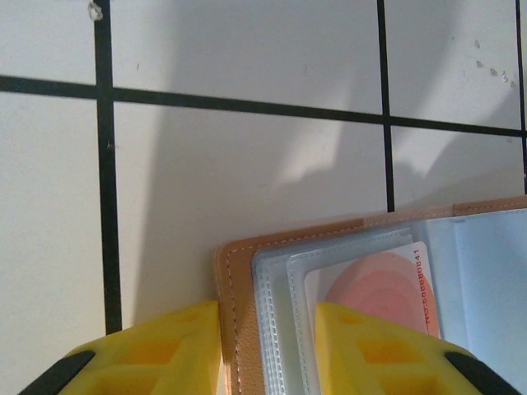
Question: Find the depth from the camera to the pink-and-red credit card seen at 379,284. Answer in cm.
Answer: 10.6 cm

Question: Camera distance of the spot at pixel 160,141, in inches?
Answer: 3.5 in

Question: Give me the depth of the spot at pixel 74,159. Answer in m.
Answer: 0.080 m

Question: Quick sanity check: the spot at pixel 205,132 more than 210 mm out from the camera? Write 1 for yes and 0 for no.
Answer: 0

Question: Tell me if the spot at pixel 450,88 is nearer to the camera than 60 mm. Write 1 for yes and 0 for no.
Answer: 0

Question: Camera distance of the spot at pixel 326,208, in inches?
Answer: 4.5 in

